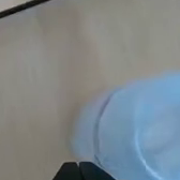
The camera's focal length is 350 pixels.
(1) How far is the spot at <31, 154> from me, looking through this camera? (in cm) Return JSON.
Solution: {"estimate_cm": 13.4}
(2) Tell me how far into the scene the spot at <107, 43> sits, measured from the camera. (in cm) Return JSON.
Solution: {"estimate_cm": 14.5}
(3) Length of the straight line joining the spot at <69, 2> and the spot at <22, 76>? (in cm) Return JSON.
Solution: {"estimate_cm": 3.5}
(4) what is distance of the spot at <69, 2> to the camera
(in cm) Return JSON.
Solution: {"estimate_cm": 14.4}
